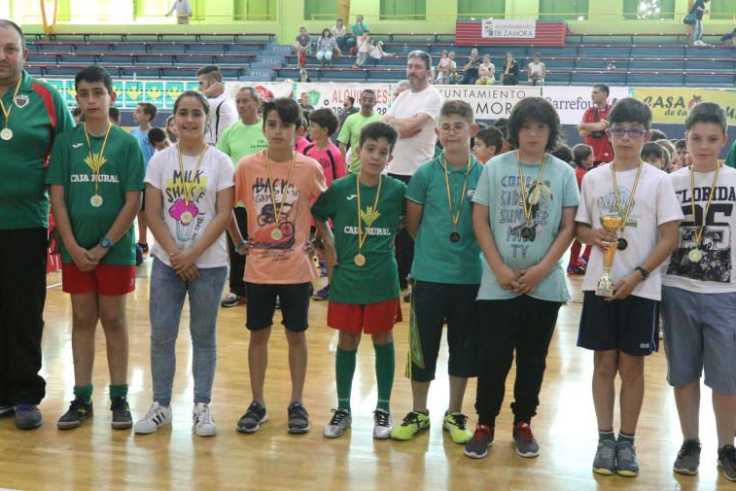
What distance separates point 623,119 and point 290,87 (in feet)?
43.0

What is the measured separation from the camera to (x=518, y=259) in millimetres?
3351

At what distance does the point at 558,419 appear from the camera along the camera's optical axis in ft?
13.1

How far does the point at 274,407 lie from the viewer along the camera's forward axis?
414cm

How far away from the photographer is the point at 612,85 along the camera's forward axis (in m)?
18.1

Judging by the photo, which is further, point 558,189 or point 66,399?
point 66,399

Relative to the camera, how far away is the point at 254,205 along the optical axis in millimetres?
3749

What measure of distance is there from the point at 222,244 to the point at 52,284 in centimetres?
390

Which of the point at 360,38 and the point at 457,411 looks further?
the point at 360,38

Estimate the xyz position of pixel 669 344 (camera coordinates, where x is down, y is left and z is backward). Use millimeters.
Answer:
(400, -1215, -3348)

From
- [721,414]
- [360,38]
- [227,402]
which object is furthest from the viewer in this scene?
[360,38]

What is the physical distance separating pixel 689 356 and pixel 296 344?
5.51 feet

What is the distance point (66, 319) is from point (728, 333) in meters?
4.41

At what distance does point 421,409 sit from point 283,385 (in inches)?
38.2

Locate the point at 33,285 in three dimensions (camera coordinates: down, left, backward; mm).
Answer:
(180, 1515, -3838)

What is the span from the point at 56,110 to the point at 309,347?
2132 mm

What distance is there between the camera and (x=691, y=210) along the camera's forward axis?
10.7 ft

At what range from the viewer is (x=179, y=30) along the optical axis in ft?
90.7

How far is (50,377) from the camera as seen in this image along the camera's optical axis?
4.58 m

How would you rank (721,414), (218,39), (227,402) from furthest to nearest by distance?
(218,39), (227,402), (721,414)

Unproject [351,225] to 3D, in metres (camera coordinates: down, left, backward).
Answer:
(-0.09, 0.07, -3.64)

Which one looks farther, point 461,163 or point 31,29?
point 31,29

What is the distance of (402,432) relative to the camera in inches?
146
